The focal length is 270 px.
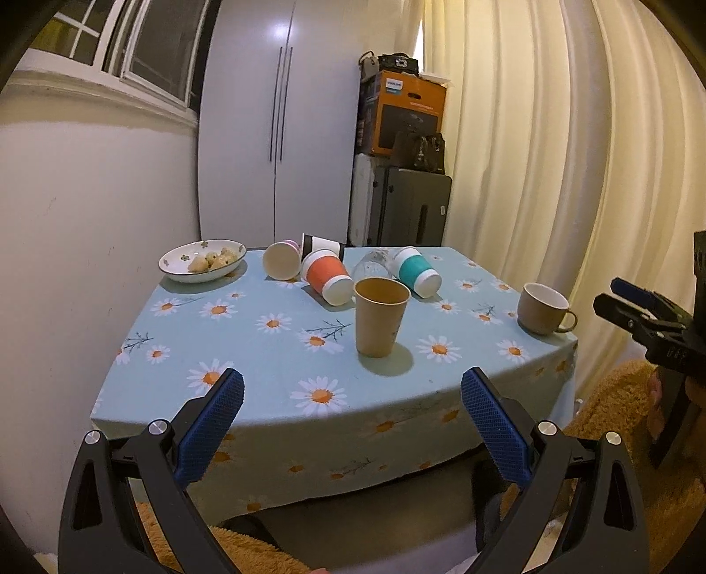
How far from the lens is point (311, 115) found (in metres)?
1.431

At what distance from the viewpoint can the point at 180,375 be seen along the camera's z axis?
10.89 inches

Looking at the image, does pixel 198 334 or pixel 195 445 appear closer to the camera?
pixel 195 445

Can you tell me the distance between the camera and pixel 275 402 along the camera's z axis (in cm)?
27.0

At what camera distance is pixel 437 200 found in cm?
140.0

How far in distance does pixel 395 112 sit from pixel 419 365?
1.500 metres

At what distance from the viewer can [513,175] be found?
1027mm

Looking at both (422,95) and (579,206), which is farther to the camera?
(422,95)

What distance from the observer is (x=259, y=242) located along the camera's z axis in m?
1.740

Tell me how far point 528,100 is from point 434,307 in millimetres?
1142

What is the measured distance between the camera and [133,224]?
0.711 m

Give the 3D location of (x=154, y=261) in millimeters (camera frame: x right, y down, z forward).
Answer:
(-848, -146, 920)

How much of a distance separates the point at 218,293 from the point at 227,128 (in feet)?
4.683

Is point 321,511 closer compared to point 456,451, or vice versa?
point 456,451

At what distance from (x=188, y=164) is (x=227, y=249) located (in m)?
1.181

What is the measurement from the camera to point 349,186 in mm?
1739

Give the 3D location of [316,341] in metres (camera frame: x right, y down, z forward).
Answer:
(-0.053, 0.063, 0.371)

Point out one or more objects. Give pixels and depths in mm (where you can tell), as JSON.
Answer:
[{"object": "clear glass", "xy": [375, 262]}, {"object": "table", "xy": [247, 344], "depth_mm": 348}, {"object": "tan paper cup", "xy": [380, 322], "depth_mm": 321}, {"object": "beige mug", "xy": [542, 307], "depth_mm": 389}]
